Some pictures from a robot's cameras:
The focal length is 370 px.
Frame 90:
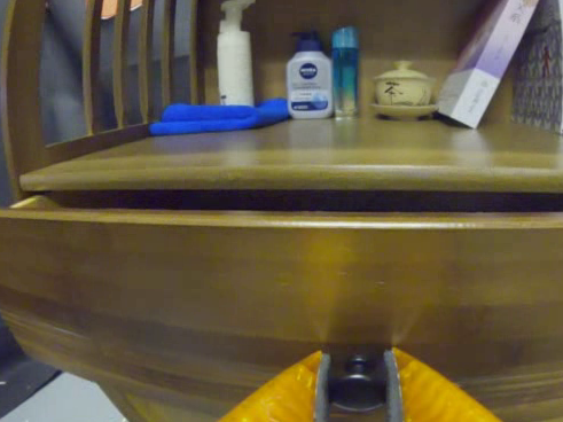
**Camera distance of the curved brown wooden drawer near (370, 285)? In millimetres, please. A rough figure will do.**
Approx. 129 mm.

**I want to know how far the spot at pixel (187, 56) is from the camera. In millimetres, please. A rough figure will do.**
Approx. 495 mm.

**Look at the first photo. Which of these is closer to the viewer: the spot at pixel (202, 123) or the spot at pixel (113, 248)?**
The spot at pixel (113, 248).

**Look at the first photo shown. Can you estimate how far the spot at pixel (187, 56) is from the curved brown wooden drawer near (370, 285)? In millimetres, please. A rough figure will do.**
Approx. 502 mm.

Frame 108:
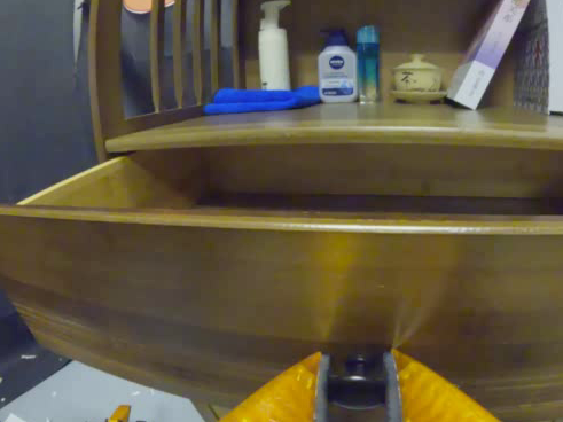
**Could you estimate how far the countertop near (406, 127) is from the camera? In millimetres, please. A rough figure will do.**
Approx. 246 mm.

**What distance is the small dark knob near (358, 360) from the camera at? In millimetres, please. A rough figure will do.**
Approx. 132 mm.

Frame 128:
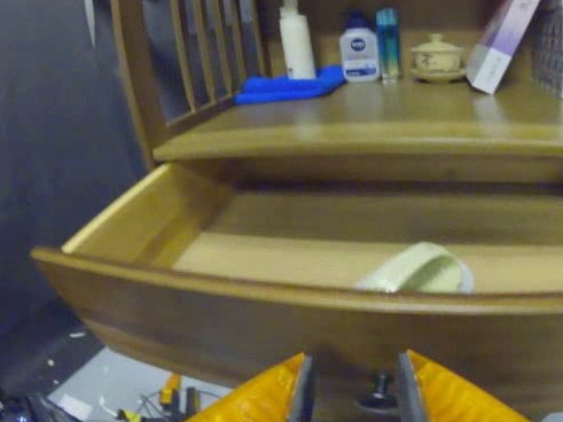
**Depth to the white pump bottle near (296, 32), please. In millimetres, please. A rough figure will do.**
Approx. 507 mm.

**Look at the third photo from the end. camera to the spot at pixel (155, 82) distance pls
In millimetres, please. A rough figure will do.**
Approx. 426 mm.

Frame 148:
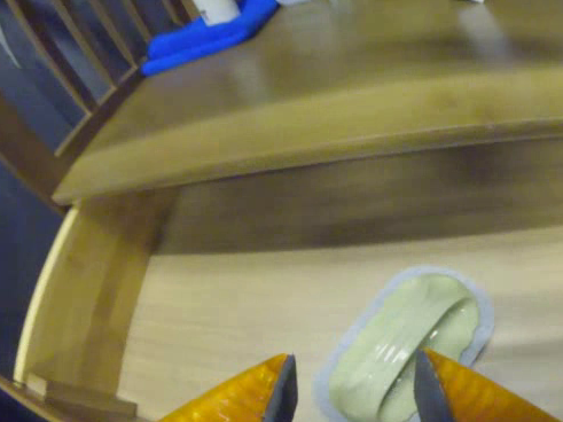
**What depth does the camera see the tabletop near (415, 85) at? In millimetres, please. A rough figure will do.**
Approx. 185 mm.

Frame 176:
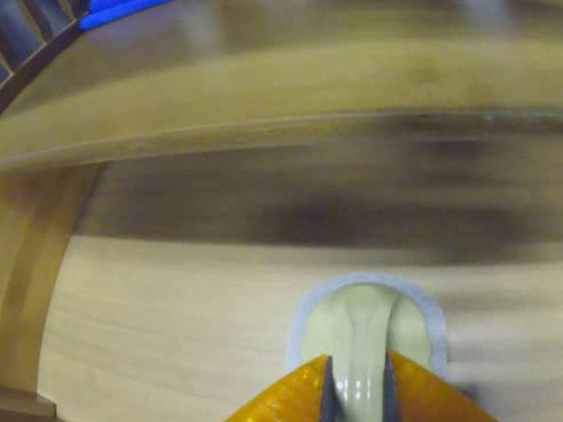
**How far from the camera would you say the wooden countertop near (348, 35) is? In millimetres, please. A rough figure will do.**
Approx. 140 mm.

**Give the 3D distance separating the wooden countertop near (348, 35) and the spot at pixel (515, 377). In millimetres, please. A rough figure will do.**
Approx. 212 mm.

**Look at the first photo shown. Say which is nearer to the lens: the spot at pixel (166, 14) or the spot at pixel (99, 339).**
The spot at pixel (99, 339).

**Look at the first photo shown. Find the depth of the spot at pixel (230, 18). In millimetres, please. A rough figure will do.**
Approx. 419 mm.

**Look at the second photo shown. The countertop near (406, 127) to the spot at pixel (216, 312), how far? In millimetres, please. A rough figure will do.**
Approx. 190 mm.

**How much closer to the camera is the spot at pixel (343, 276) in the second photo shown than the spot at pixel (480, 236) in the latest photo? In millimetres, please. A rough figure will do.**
66 mm.

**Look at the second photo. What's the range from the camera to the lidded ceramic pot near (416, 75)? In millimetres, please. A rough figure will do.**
Approx. 460 mm.

